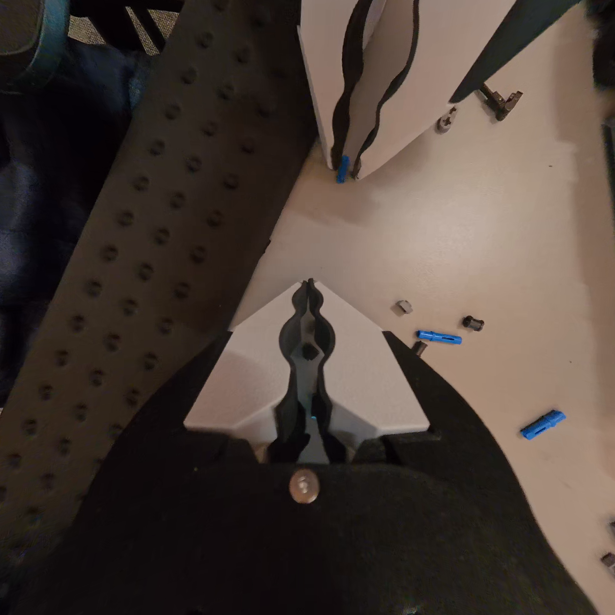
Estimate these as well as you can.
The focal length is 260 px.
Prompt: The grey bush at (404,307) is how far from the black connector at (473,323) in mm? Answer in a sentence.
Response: I get 39 mm.

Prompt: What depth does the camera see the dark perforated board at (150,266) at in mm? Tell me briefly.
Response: 142 mm or so.

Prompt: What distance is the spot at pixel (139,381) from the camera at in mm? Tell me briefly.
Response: Around 142 mm.

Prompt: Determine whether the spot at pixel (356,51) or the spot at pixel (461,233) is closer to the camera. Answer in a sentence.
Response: Pretty sure it's the spot at pixel (356,51).

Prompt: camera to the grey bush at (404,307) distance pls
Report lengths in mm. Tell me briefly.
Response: 147 mm, roughly.

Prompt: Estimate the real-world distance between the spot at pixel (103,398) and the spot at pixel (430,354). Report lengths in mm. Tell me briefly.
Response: About 187 mm apart.

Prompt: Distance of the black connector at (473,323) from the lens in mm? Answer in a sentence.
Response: It's 145 mm away.

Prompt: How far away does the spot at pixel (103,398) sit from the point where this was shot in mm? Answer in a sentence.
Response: The camera is 143 mm from the spot at pixel (103,398).

